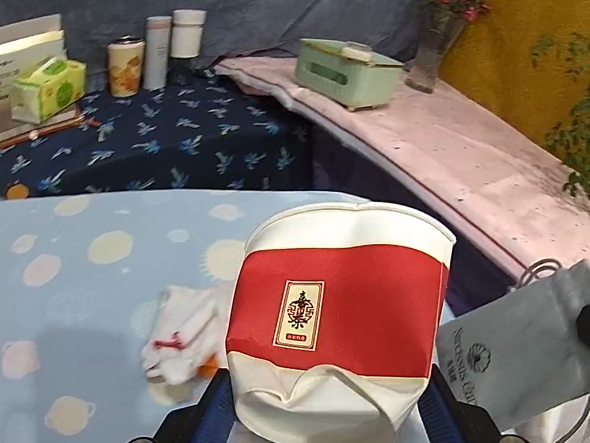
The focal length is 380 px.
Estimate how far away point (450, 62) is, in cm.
108.6
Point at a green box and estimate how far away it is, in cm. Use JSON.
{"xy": [331, 67], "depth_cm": 66.5}
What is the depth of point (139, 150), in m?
0.569
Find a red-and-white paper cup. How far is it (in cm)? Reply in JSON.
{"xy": [341, 286], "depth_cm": 13.0}
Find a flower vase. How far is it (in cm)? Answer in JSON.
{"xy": [440, 32], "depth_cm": 93.0}
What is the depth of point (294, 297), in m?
0.130
